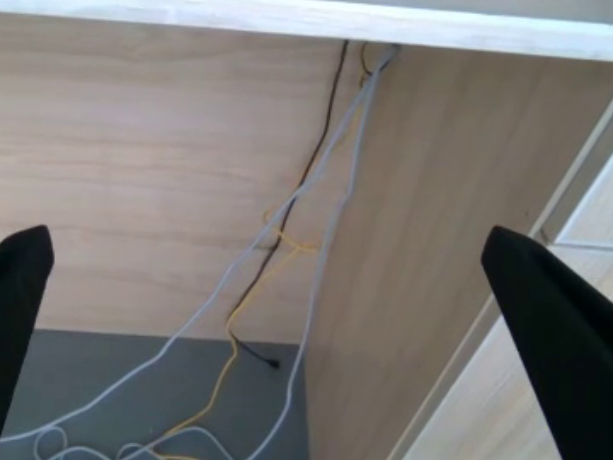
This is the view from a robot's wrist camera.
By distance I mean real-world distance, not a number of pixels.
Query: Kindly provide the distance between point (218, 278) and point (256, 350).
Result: 22.1 cm
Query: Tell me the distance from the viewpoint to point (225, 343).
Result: 126.0 cm
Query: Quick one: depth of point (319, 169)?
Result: 95.4 cm
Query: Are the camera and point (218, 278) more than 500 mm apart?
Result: yes
